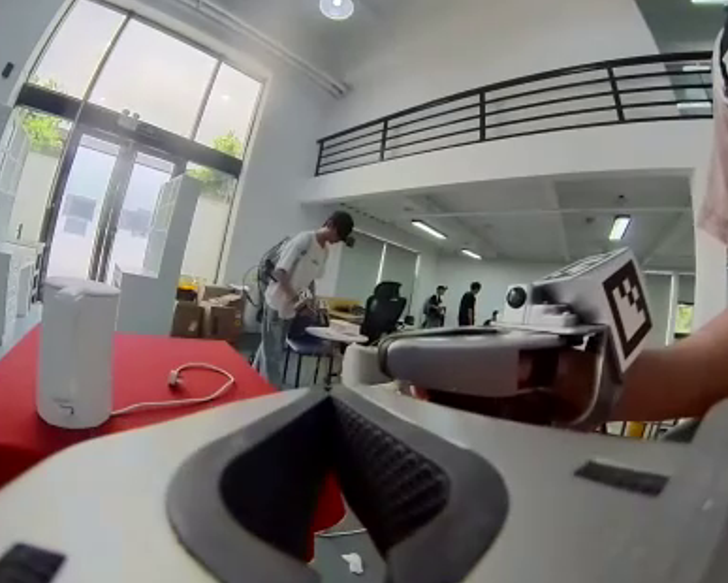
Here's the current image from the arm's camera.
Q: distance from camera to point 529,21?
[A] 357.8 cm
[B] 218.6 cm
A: B
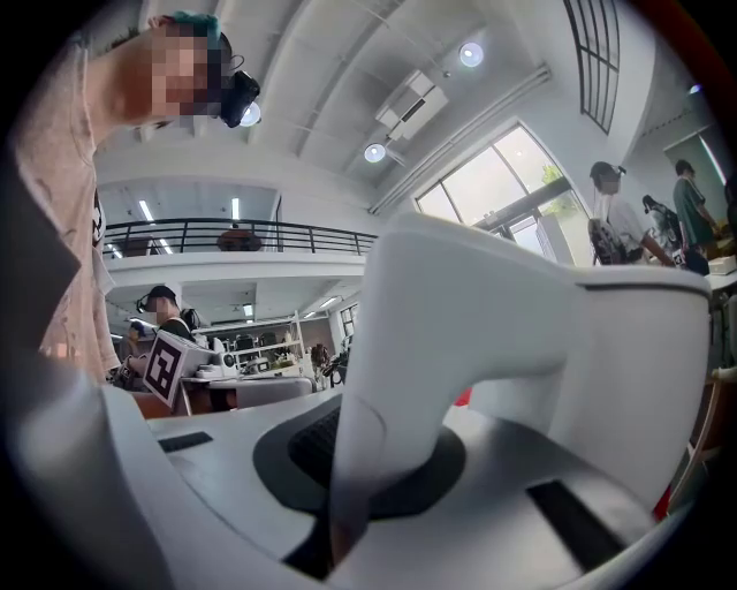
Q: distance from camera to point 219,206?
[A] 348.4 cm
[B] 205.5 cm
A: A
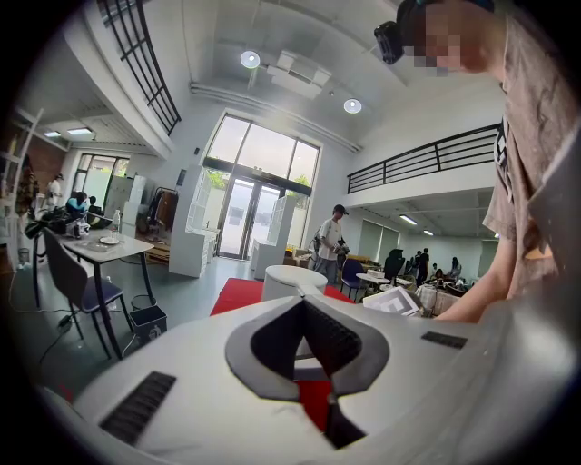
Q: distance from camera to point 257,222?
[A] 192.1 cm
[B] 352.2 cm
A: B
